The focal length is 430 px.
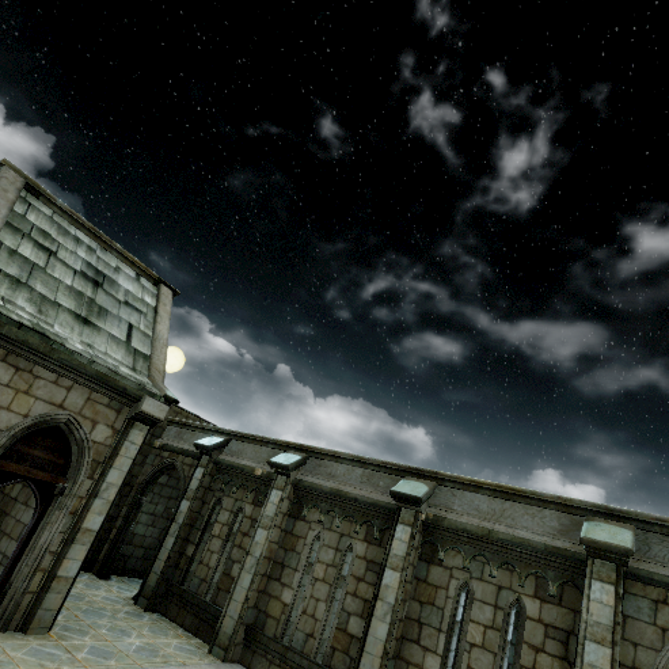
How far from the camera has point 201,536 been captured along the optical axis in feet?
40.0

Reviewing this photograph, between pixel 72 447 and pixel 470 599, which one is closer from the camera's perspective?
pixel 470 599

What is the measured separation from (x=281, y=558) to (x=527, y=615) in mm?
5760

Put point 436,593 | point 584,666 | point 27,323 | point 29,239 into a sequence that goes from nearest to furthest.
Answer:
point 584,666
point 27,323
point 436,593
point 29,239

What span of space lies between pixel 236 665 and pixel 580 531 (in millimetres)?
8034

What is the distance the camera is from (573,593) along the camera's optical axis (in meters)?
7.24

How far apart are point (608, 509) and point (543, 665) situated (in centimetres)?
291

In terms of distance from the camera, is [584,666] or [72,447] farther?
[72,447]

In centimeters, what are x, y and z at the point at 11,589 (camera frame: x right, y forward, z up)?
(-587, 783, -469)

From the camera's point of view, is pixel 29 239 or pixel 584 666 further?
pixel 29 239

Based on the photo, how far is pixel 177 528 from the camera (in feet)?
40.3

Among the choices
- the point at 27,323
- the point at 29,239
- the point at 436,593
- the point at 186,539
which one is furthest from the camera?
the point at 186,539

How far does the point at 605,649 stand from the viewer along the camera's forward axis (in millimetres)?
6351

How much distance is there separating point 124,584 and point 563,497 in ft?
42.8

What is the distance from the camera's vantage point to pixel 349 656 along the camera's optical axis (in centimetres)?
855

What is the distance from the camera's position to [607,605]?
6.62m

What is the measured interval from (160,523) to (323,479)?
7905 mm

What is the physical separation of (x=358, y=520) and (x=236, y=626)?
3709 mm

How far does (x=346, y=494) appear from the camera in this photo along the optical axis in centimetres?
1022

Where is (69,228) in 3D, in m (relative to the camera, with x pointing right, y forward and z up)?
(-6.19, 10.67, 2.42)

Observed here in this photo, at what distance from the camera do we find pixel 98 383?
350 inches

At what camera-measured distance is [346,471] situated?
35.5 ft

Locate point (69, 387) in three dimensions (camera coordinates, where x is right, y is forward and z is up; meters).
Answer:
(-5.14, 8.62, -1.08)
